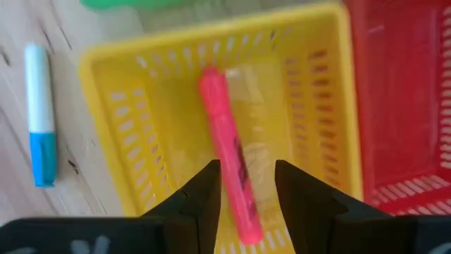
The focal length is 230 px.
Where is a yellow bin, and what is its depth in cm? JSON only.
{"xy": [279, 50], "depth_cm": 14.1}
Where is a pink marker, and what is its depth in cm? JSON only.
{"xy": [213, 82], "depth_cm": 13.2}
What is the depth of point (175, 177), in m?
0.157
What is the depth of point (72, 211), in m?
0.157
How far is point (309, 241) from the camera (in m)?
0.072
